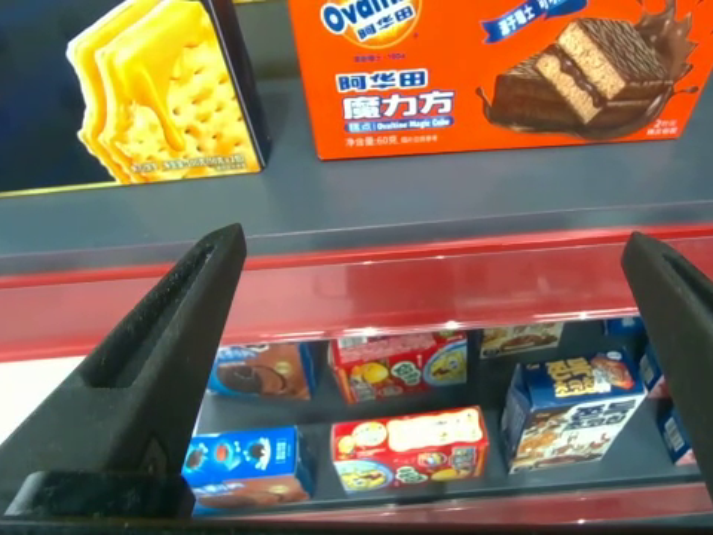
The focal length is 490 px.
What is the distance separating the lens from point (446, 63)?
0.638 feet

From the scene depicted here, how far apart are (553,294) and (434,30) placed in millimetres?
114

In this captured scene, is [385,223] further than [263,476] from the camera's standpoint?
No

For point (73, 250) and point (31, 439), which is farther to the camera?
point (73, 250)

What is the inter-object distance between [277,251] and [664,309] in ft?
0.470

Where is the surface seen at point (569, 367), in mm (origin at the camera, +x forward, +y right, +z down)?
(401, 181, 85)

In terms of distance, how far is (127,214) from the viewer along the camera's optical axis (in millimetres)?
219

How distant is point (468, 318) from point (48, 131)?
188 millimetres

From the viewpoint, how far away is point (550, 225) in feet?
0.634

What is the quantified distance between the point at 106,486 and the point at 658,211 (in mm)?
207

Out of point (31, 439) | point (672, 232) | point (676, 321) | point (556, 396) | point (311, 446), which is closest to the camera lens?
point (31, 439)

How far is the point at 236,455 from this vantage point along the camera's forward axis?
441 mm

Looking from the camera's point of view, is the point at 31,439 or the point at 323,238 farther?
the point at 323,238

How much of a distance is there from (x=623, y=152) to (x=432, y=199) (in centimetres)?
9.4

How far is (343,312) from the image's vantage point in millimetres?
200

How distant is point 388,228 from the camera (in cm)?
19.8

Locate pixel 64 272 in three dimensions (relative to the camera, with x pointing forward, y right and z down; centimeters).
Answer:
(20.8, -11.8, 0.2)

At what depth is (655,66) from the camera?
0.635 ft

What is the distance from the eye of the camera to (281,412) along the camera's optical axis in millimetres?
541

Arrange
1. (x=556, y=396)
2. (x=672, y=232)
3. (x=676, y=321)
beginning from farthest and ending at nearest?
(x=556, y=396), (x=672, y=232), (x=676, y=321)

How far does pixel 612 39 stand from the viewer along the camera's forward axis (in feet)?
0.612

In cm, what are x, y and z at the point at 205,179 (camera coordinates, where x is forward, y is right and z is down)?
(23.1, -6.8, -4.1)
